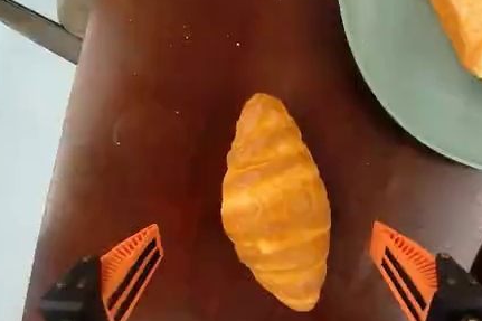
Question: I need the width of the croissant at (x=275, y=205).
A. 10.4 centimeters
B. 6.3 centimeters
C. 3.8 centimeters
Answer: B. 6.3 centimeters

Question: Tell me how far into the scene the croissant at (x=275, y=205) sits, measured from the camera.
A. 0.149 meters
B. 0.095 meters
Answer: A. 0.149 meters

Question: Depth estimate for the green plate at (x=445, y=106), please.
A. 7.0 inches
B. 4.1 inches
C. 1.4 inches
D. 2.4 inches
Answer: A. 7.0 inches

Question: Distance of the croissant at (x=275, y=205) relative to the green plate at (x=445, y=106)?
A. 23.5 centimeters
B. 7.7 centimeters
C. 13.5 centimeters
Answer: C. 13.5 centimeters

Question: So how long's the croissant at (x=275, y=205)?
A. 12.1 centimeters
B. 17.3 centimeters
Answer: A. 12.1 centimeters

